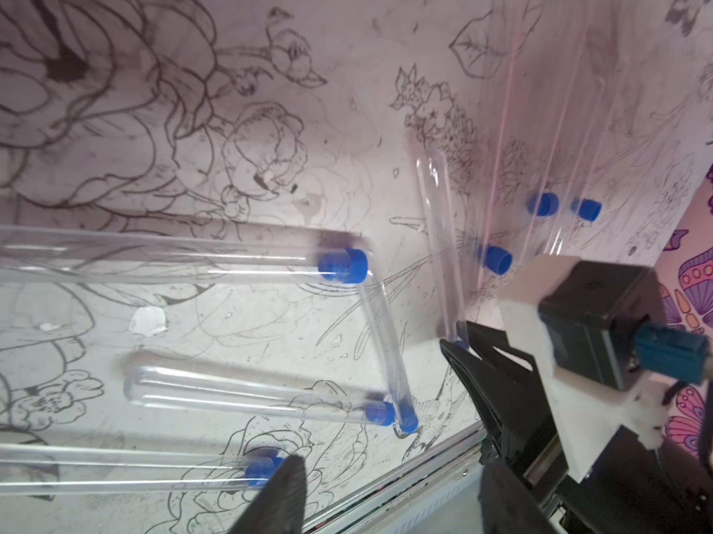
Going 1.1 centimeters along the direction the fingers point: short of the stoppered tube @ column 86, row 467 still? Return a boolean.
True
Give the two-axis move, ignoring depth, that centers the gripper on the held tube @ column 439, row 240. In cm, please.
2.6 right, then 1.9 up
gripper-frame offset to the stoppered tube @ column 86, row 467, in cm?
12.2 left, then 3.2 down, then 2.6 forward
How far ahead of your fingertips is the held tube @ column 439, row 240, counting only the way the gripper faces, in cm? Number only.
13.0
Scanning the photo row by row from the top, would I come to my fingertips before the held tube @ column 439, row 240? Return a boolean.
False
